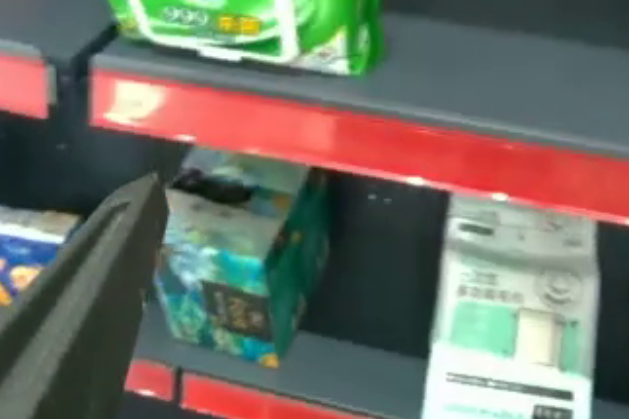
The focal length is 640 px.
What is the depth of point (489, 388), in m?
0.679
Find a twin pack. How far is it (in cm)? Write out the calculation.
Location: (509, 386)
Edges: (437, 313), (595, 333)
Size in the image = sqrt((595 - 437)^2 + (333 - 313)^2) = 159 px
Real size: about 17.3 cm
Depth = focal length * real size / size in the image = 640 * 17.3 / 159 = 69.6 cm
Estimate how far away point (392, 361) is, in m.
0.778
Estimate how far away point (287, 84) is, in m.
0.435
